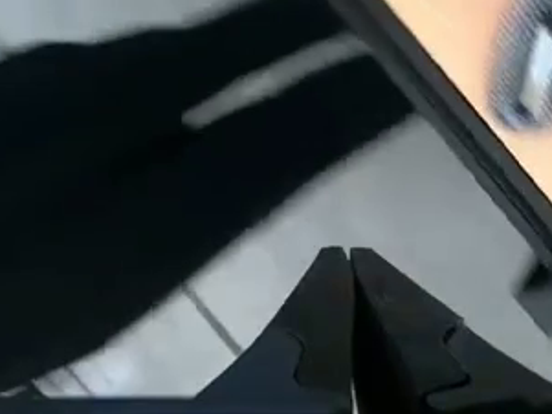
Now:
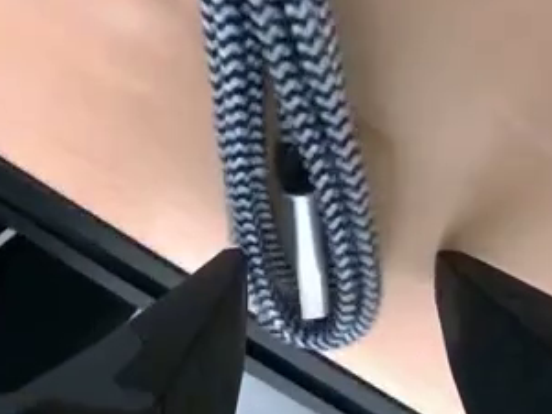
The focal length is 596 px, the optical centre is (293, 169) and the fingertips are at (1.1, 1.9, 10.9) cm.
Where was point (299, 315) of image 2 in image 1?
[527, 119]
